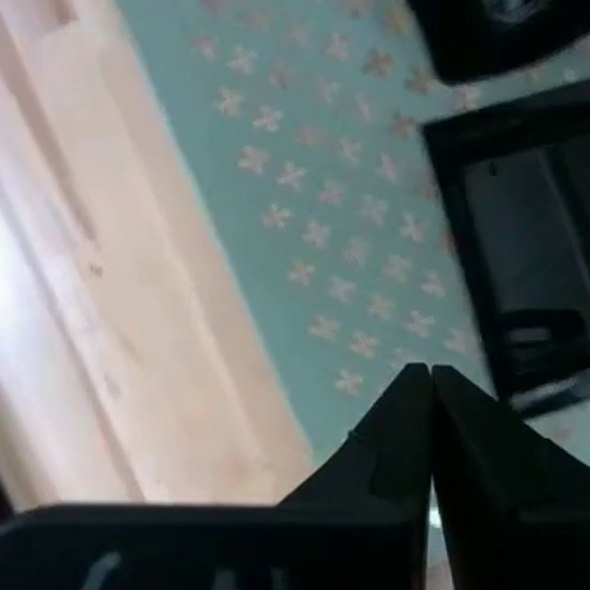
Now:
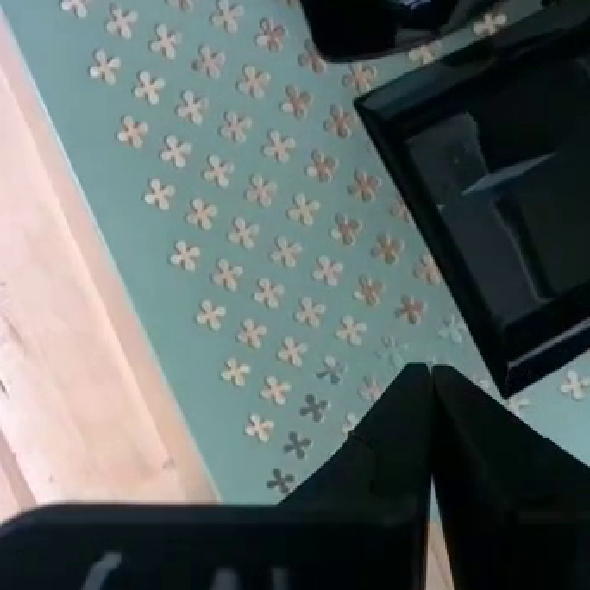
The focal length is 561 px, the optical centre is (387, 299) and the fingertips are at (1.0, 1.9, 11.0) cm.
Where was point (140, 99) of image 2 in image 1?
[260, 128]
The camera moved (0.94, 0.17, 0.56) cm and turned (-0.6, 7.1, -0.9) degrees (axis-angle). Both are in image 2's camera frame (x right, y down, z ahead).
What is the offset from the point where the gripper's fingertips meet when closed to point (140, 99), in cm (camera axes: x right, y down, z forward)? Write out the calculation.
In image 1: (260, 128)
Lens distortion: small
With the camera's turn undone = (260, 128) rotated by (0.6, -7.1, 0.9) degrees = (187, 113)
Parallax in x = 187 - 140 = 47 px
Pixels from centre = 187 - 387 = -200 px
Depth = (focal length × move right - pixels from centre × move ahead) / parallax = (561 × 0.94 - (-200) × 0.56) / 47 = (527.34 - (-112)) / 47 = 639.34 / 47 = 13.6 cm
Right of the camera = (x - centre x) × depth / focal length = (140 - 387) × 13.6 / 561 = -6.0 cm
Down from the camera = (y - centre y) × depth / focal length = (99 - 299) × 13.6 / 561 = -4.8 cm
Offset = (right, down, depth) - fingertips = (-6.0, -4.8, 13.6) - (1.0, 1.9, 11.0) = (-7.0, -6.7, 2.6) cm
If I closed now, would that point be between the fingertips? no
